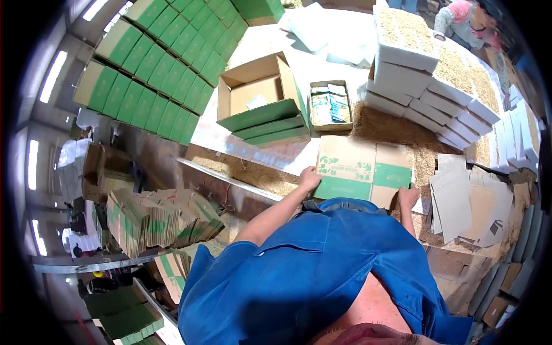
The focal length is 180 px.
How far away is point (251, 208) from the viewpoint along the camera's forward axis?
5.198ft

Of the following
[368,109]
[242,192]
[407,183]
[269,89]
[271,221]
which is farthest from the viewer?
[242,192]

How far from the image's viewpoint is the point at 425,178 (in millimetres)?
581

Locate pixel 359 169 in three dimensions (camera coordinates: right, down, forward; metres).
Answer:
(0.313, -0.004, 0.682)

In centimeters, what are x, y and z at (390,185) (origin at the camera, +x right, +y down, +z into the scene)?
(44.4, 6.3, 64.0)

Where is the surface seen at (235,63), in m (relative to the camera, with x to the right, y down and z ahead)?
(-0.319, -0.703, 0.975)

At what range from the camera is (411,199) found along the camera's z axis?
503mm

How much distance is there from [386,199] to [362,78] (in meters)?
0.586

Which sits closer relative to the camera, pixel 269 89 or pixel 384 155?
pixel 269 89

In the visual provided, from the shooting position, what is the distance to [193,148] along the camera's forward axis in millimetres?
1131

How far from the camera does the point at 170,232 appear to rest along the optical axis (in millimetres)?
1011

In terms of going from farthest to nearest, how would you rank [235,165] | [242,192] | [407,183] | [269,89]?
1. [242,192]
2. [235,165]
3. [407,183]
4. [269,89]

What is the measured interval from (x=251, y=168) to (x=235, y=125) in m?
0.482

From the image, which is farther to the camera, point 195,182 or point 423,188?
point 195,182

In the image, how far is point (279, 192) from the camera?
87.3 cm

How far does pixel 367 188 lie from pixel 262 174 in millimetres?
534

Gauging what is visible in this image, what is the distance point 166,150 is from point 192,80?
1.584 m

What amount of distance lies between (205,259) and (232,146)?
68.0 cm

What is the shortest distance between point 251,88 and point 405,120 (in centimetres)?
65.9

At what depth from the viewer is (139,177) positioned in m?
1.961

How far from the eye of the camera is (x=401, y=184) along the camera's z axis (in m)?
0.624

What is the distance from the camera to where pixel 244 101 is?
57.8 centimetres

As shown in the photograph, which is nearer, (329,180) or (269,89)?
(269,89)
